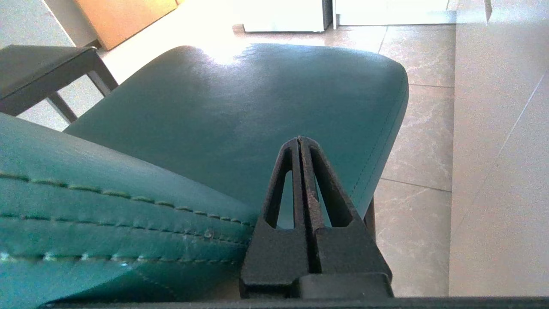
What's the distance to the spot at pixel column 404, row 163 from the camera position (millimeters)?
987 mm
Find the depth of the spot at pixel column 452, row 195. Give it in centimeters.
84.2 cm
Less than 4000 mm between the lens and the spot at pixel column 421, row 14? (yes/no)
Yes
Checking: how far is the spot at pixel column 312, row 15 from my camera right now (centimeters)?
186.0 cm
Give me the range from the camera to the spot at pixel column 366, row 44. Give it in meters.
1.689 m
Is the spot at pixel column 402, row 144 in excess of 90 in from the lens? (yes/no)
No
